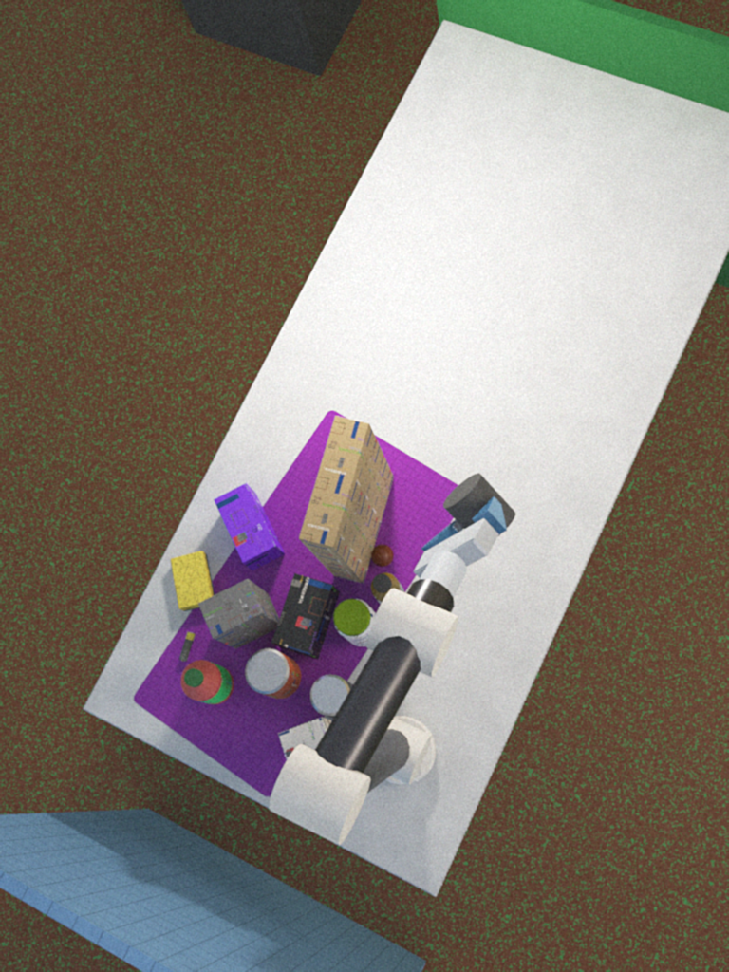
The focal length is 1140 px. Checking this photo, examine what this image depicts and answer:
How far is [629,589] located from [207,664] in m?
1.121

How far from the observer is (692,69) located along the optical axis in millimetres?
2073

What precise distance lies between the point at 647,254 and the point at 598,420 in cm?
33.1

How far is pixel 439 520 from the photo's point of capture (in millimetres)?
2021

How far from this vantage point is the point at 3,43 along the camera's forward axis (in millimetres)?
3266

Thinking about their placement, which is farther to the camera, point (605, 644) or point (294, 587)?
point (605, 644)

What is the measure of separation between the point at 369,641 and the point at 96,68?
2.339 meters

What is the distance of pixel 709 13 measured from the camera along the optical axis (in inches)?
116.65

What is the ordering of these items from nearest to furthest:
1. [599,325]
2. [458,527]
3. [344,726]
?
1. [344,726]
2. [458,527]
3. [599,325]

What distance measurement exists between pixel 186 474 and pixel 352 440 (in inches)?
46.17

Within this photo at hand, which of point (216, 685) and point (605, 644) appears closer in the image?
point (216, 685)

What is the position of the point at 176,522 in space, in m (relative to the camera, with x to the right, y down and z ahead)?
(-0.464, 0.090, 2.817)

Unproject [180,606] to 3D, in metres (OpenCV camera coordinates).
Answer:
(-0.324, 0.212, 2.021)

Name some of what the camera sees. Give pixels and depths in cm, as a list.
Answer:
- ball [382,555]: 197.9 cm

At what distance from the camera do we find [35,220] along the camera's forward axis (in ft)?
10.167

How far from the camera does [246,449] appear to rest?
2.109 meters

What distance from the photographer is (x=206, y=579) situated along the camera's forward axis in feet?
6.650

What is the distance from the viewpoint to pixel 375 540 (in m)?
2.024
